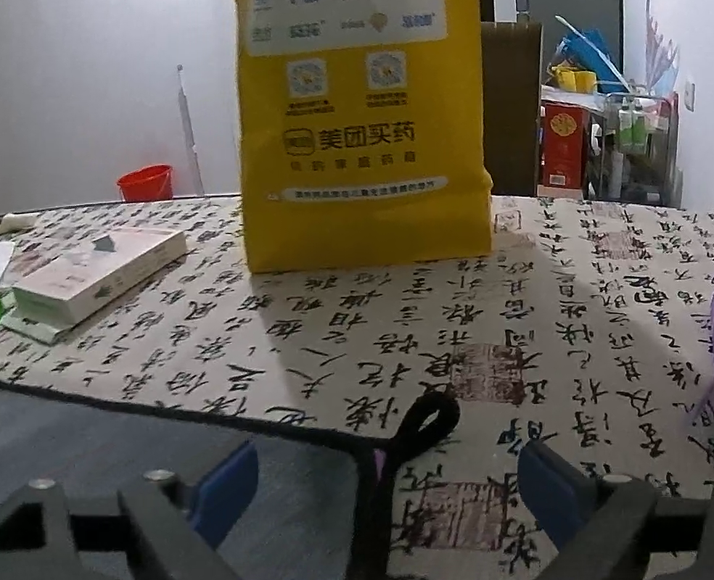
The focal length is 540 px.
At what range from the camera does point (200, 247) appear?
0.464 m

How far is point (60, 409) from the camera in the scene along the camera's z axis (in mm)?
254

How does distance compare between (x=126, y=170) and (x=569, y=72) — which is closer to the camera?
(x=569, y=72)

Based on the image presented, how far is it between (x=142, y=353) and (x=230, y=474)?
0.766 ft

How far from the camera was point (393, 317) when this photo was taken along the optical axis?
1.066 ft

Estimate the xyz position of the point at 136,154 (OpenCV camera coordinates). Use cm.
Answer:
(-125.3, -78.1, 282.6)

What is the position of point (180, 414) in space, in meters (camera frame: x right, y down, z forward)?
(-0.085, 0.058, 0.245)

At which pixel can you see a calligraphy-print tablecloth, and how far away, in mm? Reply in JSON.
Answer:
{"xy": [570, 322], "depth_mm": 297}

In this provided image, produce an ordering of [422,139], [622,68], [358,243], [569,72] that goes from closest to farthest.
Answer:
[422,139], [358,243], [569,72], [622,68]

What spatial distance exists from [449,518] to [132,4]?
303.4cm

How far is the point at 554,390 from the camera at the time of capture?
0.813 ft

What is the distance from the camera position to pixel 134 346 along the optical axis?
326mm

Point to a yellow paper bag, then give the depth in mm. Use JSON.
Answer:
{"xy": [363, 90], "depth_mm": 307}

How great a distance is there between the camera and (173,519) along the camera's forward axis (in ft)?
0.247

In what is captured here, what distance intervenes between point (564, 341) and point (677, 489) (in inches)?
4.57

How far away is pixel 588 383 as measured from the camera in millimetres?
249

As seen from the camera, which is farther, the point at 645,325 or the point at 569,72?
the point at 569,72

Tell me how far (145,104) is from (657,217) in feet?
9.281

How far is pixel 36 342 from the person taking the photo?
346mm
